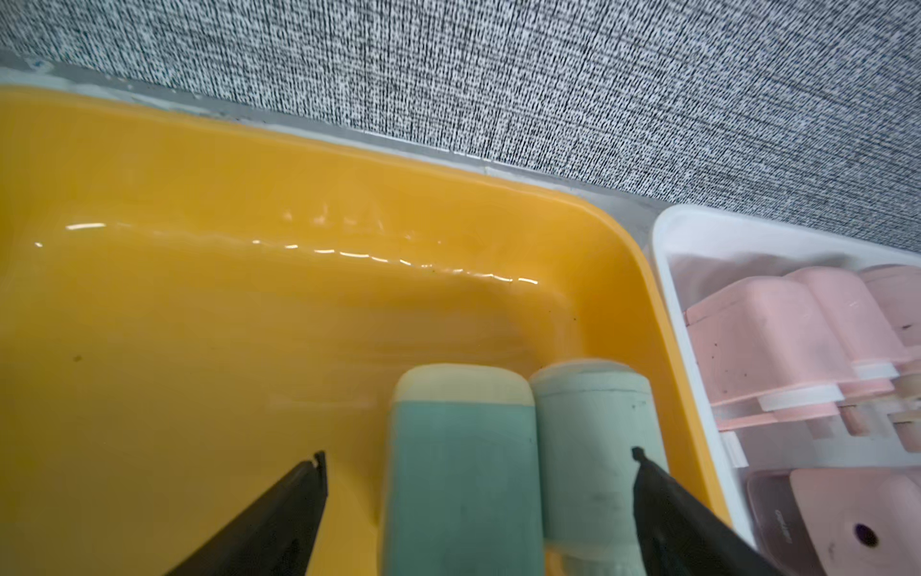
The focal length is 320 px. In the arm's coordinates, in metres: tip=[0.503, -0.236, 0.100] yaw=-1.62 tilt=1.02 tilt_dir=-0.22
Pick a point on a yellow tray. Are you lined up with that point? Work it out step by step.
Yellow tray: pixel (234, 270)
Going straight down, the gripper lands at: (462, 477)
Gap right in the picture ≈ -0.121 m
Gap up in the picture ≈ 0.103 m
Picture right, in the arm's axes = (cos(yaw), sin(yaw)) = (cos(-1.62), sin(-1.62)) = (-0.049, -0.999)
Picture up, in the arm's axes = (-sin(yaw), cos(yaw)) = (0.999, -0.049)
Move = gap right × picture right + gap up × picture up = -0.121 × (-0.049, -0.999) + 0.103 × (0.999, -0.049) = (0.109, 0.116) m
Goal = tip + move = (0.503, -0.236) + (0.109, 0.116) = (0.612, -0.120) m
Length of the move = √(0.109² + 0.116²) = 0.159 m
Lined up (within 0.02 m)? 0.159 ≥ 0.02, so no
